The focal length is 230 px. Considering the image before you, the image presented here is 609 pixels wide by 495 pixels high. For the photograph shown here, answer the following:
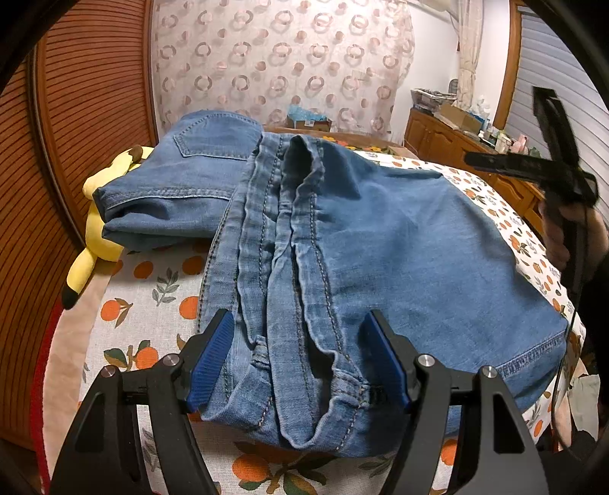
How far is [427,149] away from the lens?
1623 mm

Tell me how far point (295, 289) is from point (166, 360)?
0.072 meters

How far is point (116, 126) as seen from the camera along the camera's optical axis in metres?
0.582

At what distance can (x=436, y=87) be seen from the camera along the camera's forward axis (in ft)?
4.972

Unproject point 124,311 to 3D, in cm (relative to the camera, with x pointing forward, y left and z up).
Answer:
(14.2, 13.5, -4.3)

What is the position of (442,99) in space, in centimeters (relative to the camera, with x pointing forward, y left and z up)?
(136.6, -119.6, 129.9)

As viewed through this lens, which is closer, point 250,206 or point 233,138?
point 250,206

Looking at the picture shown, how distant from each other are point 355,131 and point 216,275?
2.144 meters

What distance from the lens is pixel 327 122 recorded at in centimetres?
165.2

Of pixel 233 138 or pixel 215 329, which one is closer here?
pixel 215 329

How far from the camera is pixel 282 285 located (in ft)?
0.398

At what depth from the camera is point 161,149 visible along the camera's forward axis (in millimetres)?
226

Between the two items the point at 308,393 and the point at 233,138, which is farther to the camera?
the point at 233,138

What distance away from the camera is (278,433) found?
0.074m

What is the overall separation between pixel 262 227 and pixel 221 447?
0.135 meters

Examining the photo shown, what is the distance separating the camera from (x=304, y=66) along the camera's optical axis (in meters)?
1.431

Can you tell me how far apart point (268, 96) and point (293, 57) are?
40.6 cm
